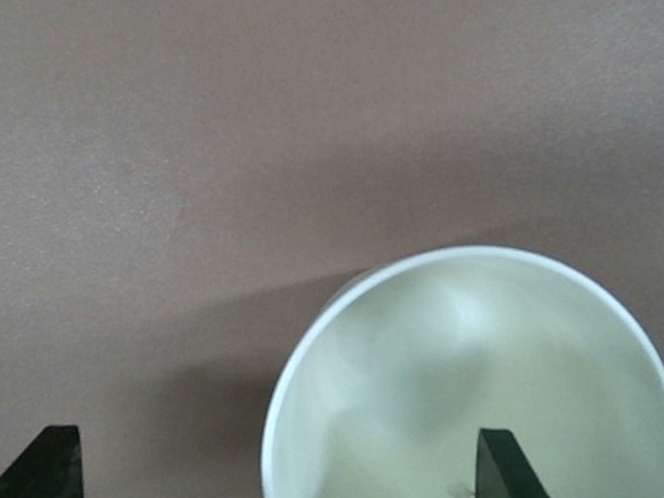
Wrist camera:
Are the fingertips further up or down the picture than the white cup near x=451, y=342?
Down.
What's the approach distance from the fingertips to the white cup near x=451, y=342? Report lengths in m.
0.04 m.
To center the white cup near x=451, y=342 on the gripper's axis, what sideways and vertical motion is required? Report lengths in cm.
Right by 5 cm, up by 2 cm.
